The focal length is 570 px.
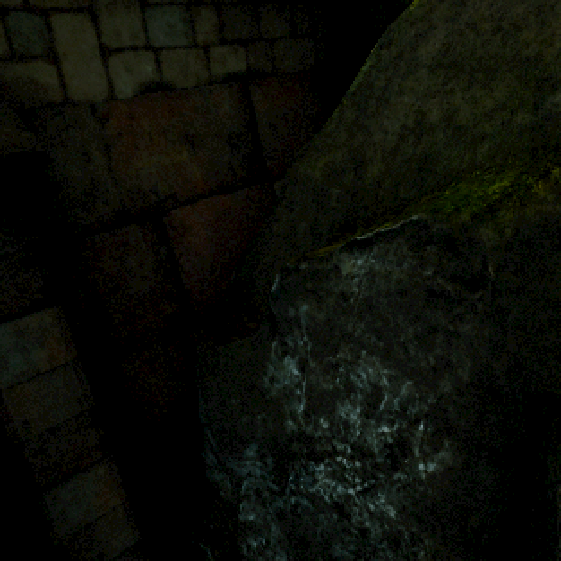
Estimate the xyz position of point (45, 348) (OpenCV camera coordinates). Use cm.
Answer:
(-142, 43, 355)

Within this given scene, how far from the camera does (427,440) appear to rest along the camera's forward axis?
2.85 meters

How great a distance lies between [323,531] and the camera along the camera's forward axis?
11.5ft

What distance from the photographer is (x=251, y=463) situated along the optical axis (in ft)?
13.0

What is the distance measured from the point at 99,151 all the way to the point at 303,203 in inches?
58.2

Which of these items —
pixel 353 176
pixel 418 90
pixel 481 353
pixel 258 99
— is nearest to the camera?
pixel 481 353

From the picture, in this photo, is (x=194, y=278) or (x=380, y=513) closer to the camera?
(x=380, y=513)

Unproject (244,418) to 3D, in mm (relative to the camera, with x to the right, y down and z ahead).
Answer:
(-243, 974, 3944)

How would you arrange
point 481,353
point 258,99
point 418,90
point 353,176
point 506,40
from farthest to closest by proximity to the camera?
point 258,99
point 353,176
point 418,90
point 506,40
point 481,353

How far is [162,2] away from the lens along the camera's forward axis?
14.2ft

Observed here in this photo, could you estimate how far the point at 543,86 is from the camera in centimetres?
281

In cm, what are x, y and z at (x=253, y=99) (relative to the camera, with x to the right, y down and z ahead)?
(-22, -153, 503)

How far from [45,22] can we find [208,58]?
1261mm

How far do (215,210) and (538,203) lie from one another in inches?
110

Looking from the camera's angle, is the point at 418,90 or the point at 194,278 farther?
the point at 194,278

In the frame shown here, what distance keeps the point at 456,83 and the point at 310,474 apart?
8.04 feet

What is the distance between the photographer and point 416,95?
3.45 meters

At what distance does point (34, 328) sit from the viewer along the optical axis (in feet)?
11.5

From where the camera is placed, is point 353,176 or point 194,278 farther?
point 194,278

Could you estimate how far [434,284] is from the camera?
271cm

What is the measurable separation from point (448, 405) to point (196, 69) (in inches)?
129

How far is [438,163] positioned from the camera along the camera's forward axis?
3243 mm

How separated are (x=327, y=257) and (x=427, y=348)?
787 mm
